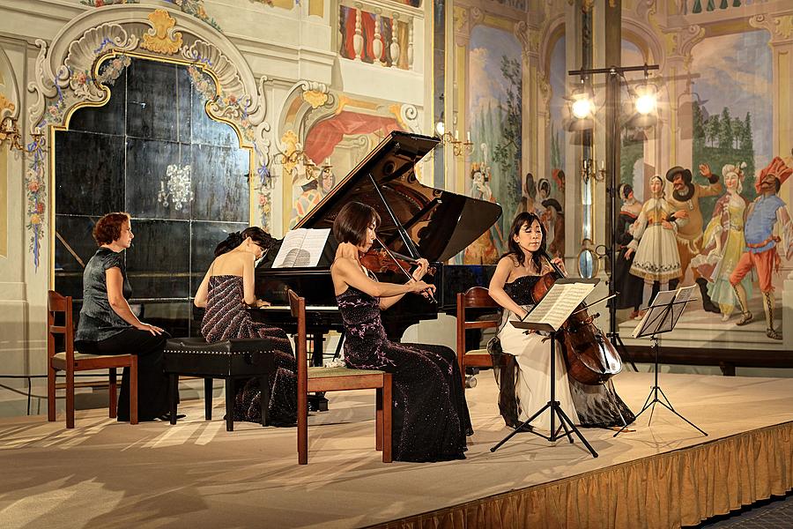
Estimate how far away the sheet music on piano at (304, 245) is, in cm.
615.2
